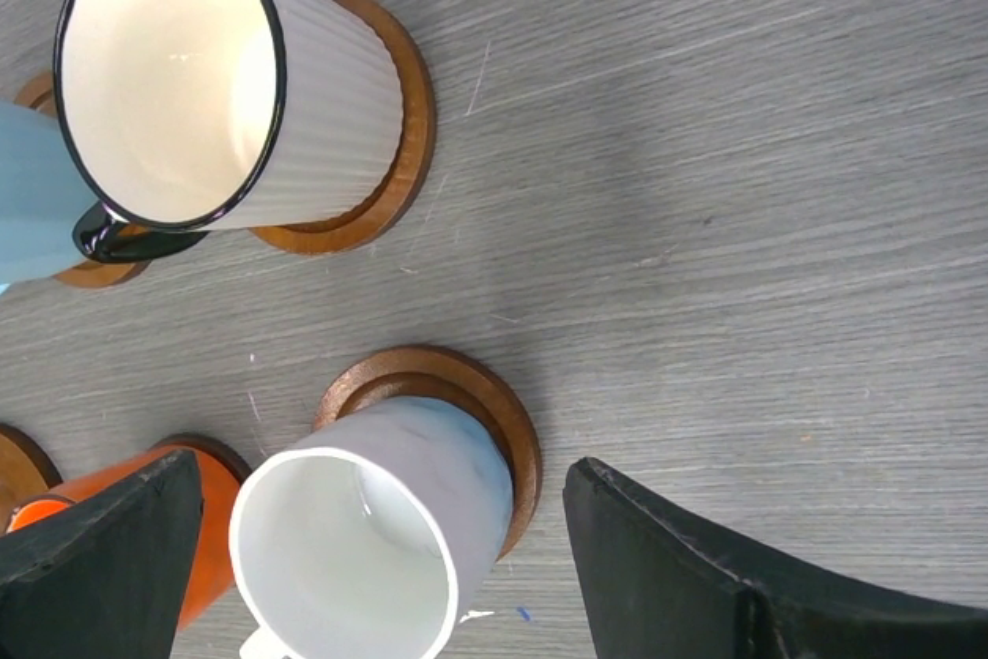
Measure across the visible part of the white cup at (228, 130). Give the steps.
True size ≈ 12.0 cm
Opposite edges: (63, 130), (401, 130)
Apparent size = 401 - 63 = 338 px
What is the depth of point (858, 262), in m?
0.233
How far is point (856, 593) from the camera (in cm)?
7.5
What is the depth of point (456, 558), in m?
0.214
